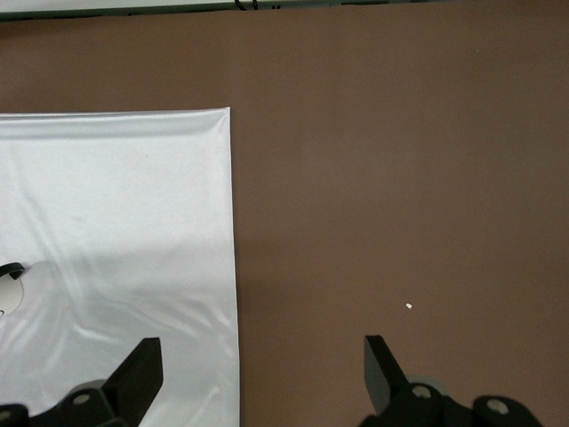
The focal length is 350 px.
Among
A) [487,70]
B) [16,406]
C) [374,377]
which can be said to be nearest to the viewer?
[16,406]

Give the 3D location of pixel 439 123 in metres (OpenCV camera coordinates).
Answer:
(0.265, -0.159, 0.593)

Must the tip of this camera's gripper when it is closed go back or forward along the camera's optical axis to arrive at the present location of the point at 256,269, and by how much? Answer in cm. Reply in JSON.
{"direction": "forward", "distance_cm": 44.2}

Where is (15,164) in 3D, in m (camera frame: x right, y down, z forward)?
(-0.477, -0.089, 0.600)

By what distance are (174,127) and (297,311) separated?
0.39 m

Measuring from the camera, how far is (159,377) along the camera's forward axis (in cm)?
14.5

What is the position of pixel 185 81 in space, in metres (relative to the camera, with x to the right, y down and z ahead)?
(-0.176, -0.232, 0.595)

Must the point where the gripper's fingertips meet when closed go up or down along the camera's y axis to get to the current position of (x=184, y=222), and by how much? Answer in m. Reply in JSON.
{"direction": "up", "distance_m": 0.046}

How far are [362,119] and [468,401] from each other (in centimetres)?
53.5

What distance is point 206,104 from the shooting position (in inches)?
23.48

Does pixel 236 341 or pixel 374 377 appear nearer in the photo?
pixel 374 377

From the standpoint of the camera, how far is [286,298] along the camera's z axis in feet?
1.99

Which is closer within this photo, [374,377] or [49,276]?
[374,377]

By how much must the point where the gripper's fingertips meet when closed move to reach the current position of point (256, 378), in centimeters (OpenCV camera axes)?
(-4.3, 23.3, 44.9)

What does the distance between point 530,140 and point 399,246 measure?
292mm

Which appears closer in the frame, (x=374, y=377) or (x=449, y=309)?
(x=374, y=377)

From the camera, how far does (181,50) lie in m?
0.59

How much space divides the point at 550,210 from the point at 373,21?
450 millimetres

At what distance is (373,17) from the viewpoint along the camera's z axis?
0.59m

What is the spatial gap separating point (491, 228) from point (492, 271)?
77mm

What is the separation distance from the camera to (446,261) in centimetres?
60.2

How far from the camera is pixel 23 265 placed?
60.6 cm

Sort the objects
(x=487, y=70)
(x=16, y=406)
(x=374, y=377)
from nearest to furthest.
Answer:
(x=16, y=406)
(x=374, y=377)
(x=487, y=70)

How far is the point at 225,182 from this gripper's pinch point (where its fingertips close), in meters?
0.46

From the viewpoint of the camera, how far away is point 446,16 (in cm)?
58.7

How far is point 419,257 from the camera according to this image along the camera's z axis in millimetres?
602

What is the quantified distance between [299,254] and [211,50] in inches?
15.24
